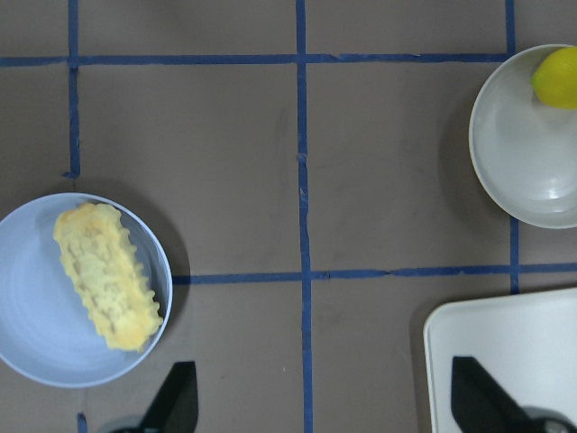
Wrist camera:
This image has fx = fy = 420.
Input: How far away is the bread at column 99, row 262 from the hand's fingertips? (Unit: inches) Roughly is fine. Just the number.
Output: 12
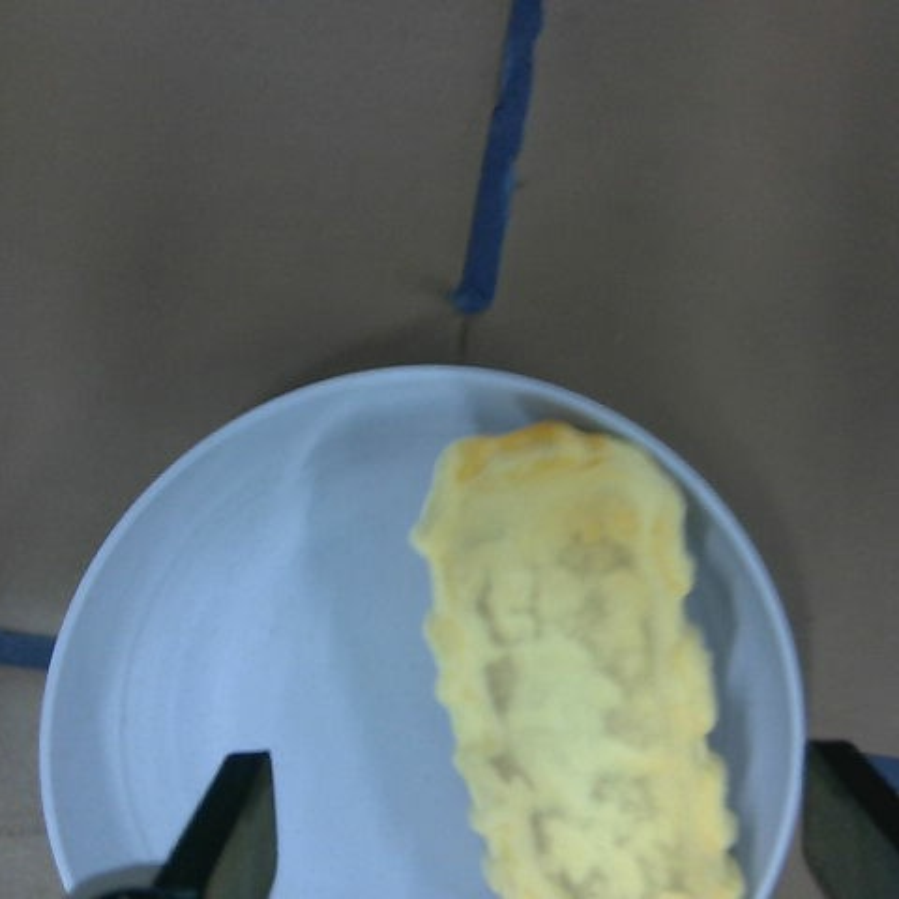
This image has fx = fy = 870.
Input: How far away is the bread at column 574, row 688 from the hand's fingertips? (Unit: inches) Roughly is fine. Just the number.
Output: 2
